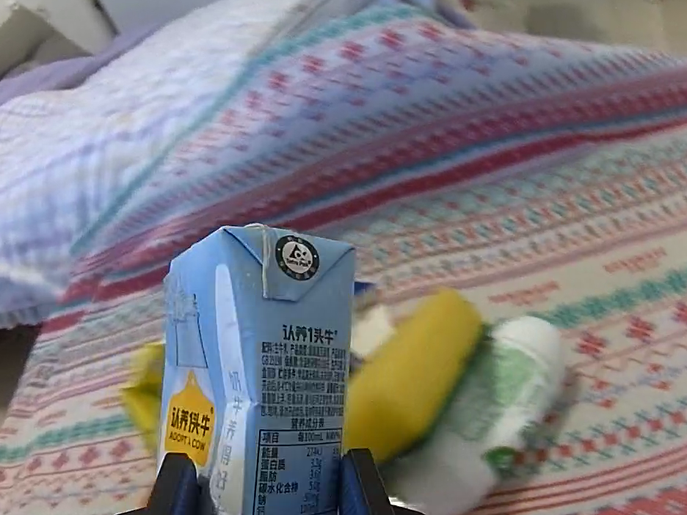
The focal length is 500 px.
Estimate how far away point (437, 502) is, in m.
0.163
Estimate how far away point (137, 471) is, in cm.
28.6
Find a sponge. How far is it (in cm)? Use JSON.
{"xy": [404, 386], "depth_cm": 17.7}
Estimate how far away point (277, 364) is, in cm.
10.6
